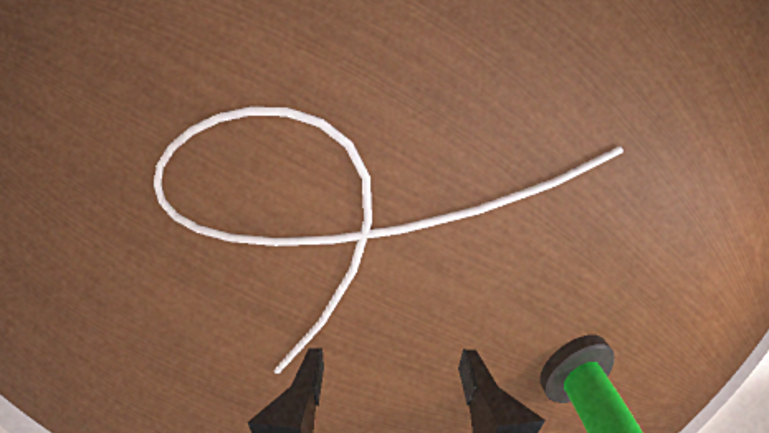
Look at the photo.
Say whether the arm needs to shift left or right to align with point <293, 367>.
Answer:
left
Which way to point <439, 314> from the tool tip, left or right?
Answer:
right
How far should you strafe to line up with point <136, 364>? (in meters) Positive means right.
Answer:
-0.274
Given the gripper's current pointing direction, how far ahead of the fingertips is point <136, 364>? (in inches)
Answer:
5.2
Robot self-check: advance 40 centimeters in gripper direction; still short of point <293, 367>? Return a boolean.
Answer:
false
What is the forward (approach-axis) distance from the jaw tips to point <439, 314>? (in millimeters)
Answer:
147
